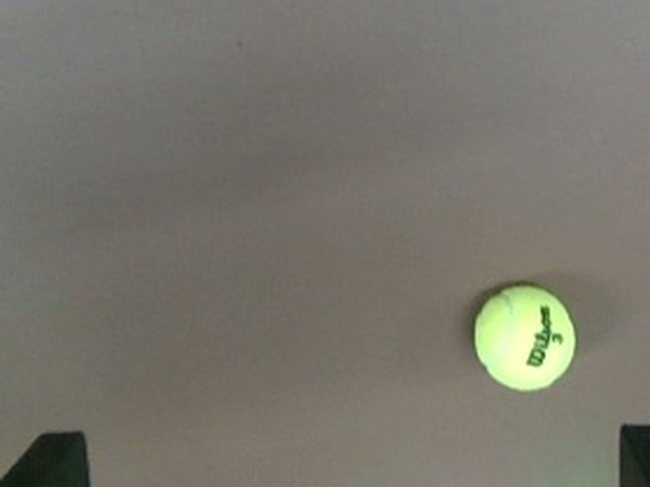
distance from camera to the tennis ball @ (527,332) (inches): 23
